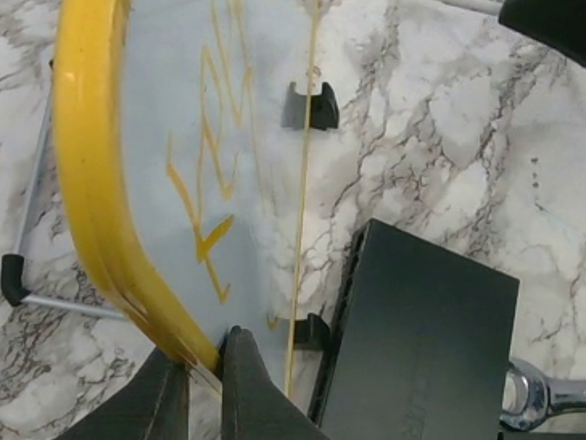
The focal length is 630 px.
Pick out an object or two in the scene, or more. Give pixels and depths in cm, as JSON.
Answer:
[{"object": "whiteboard", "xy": [99, 113], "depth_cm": 6.7}]

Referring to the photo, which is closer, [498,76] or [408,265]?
[408,265]

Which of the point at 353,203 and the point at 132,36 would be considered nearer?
the point at 132,36

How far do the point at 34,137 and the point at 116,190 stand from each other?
0.983ft

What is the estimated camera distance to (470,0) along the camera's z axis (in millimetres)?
317

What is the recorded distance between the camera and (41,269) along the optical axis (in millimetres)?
315

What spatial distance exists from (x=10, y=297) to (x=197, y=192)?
226mm

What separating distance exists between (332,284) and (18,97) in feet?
0.681

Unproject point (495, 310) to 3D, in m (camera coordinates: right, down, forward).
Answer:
(0.115, 0.052, 0.371)

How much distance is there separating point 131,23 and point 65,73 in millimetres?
17

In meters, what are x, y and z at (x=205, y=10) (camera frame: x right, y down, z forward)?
(-0.016, -0.037, 0.115)

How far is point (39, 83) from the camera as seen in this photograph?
35.4 centimetres

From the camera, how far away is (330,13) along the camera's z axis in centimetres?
44.6

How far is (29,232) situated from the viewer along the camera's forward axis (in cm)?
32.1

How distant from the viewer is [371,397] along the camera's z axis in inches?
12.79

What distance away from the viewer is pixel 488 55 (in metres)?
0.482

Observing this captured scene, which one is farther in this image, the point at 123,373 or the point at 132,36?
the point at 123,373

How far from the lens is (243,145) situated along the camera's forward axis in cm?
15.9
